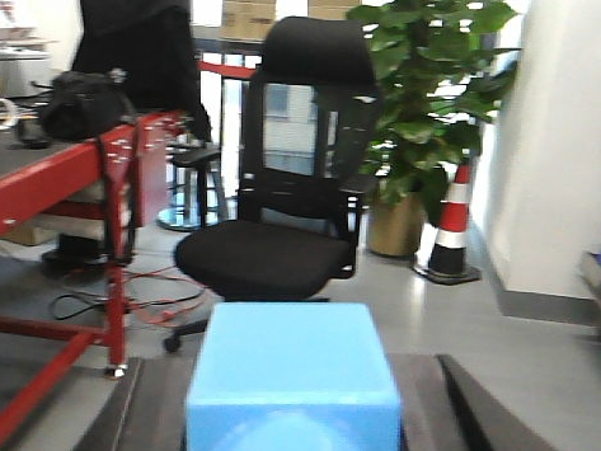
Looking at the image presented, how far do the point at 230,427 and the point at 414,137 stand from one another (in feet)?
8.072

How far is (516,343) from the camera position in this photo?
2257 millimetres

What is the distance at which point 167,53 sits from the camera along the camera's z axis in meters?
1.951

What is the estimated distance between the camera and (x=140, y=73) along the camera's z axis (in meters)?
2.006

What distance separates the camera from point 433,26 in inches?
102.56

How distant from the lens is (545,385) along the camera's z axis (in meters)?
2.020

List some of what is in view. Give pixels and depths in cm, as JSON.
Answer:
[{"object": "leafy potted plant", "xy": [433, 89], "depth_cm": 264.1}, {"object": "black bag", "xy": [85, 103], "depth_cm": 159.6}]

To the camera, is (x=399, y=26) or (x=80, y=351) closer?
(x=80, y=351)

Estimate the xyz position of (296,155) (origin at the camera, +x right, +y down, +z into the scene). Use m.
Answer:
(-0.013, -0.235, 2.118)

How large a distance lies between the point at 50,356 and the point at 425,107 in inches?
68.06

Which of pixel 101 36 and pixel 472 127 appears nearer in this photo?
pixel 101 36

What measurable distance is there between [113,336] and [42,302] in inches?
22.77

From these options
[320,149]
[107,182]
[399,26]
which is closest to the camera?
[107,182]

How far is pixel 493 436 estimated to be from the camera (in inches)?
3.27

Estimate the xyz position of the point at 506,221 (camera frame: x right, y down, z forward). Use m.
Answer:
(0.802, -0.014, 2.484)

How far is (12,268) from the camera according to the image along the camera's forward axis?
2.589 meters

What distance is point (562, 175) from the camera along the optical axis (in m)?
2.217

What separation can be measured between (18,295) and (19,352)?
39.6 cm
